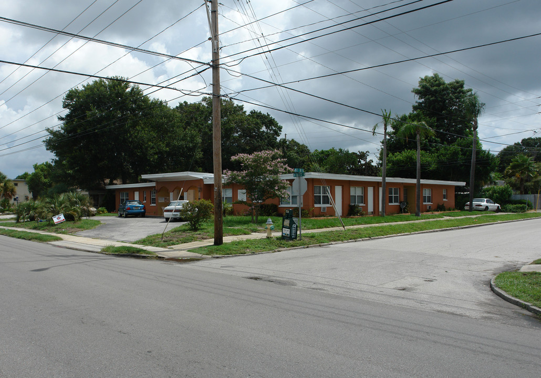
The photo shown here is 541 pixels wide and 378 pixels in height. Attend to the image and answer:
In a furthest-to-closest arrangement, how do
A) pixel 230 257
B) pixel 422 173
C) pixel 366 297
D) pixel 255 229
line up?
pixel 422 173 > pixel 255 229 > pixel 230 257 > pixel 366 297

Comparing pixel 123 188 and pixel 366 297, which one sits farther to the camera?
pixel 123 188

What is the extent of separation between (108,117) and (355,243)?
3557 centimetres

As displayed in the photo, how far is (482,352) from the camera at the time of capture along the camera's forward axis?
476cm

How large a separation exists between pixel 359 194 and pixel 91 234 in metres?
20.8

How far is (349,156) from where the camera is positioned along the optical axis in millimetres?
56531

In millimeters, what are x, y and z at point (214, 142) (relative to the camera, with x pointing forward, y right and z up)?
(15414, -2257, 1897)

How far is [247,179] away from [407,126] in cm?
1581

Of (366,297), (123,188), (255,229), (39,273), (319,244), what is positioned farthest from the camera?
(123,188)

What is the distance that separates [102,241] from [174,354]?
1639 centimetres

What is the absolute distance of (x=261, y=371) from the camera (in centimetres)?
407

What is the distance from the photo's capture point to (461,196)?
47562 millimetres

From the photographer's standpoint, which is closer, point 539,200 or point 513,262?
point 513,262

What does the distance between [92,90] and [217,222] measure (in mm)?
34714

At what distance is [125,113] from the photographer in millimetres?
45031

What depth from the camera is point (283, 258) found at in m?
13.2

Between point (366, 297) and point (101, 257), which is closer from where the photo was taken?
point (366, 297)

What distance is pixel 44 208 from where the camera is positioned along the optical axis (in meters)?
27.7

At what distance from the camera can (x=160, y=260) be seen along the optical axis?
13.6 m

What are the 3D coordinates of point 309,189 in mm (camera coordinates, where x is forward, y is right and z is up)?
(28031, 2832, -19)

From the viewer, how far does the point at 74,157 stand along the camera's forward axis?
43.4 m

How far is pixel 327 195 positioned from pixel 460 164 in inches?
1017

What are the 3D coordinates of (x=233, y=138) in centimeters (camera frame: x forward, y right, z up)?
(5194, -503, 689)
